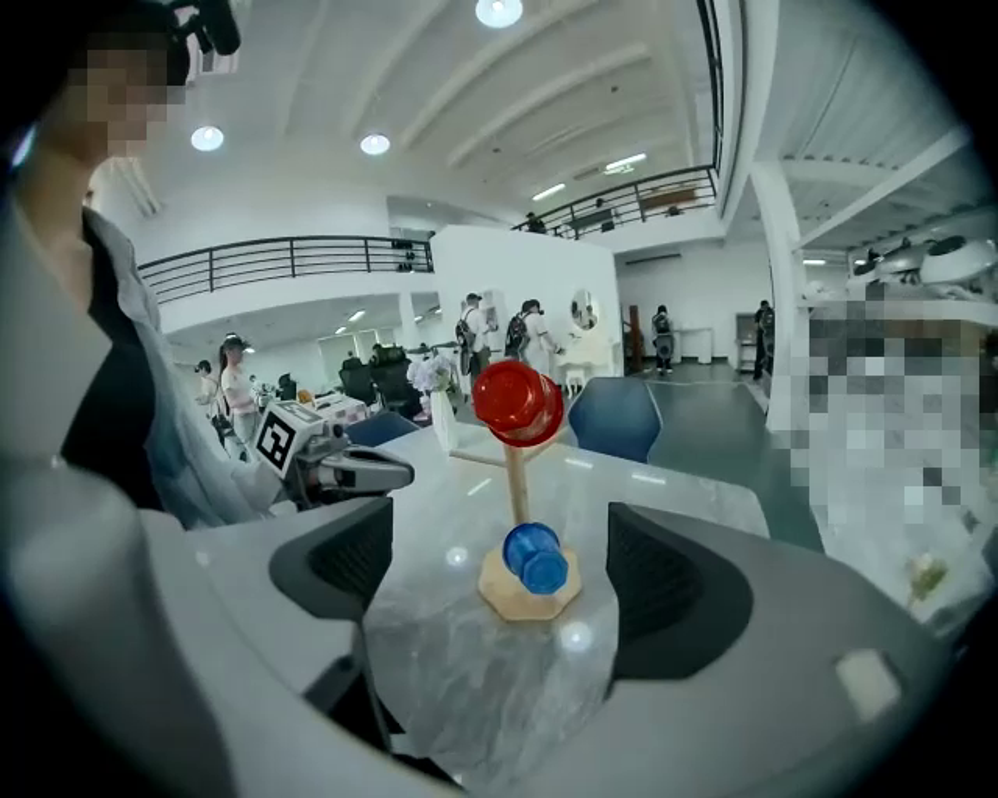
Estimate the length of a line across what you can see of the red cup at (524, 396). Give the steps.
Physical span ≈ 4.9 cm
Edge pixels: (491, 430), (544, 377)
Apparent span = √((544 − 491)² + (430 − 377)²) = 75 px
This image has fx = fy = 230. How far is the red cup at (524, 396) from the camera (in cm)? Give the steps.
Depth = focal length × physical span / apparent span = 230 × 4.9 / 75 = 15.0 cm
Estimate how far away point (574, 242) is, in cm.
305.4
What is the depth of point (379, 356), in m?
2.15
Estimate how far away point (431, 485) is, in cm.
60.4
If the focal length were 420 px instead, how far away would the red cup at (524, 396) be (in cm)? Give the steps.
Depth = focal length × physical span / apparent span = 420 × 4.9 / 75 = 27.4 cm
